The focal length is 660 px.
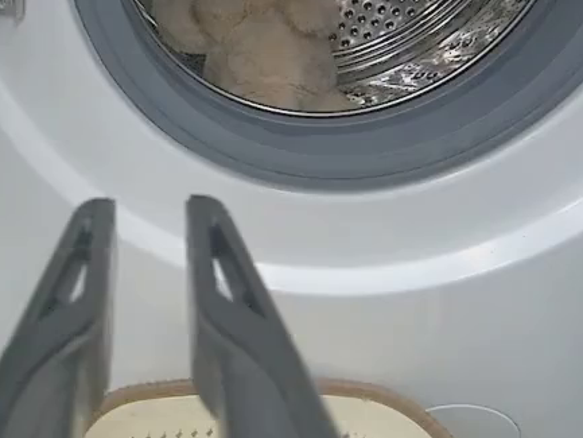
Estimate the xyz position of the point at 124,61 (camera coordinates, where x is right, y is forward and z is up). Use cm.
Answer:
(-10.7, 40.2, 10.0)

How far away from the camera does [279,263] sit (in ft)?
1.645

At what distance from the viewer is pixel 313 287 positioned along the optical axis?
0.500m

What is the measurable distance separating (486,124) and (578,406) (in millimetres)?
273

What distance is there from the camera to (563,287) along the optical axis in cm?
50.4

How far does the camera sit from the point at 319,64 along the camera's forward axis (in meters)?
0.642

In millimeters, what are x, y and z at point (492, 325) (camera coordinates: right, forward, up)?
(144, 524, -78)

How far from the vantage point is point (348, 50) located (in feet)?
2.541

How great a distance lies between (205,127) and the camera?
1.439 ft

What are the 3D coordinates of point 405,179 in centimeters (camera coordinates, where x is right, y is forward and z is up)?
(7.5, 47.1, 2.7)

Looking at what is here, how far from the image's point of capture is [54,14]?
38.4cm

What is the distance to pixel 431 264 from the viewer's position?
1.651ft

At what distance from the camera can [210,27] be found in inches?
25.04
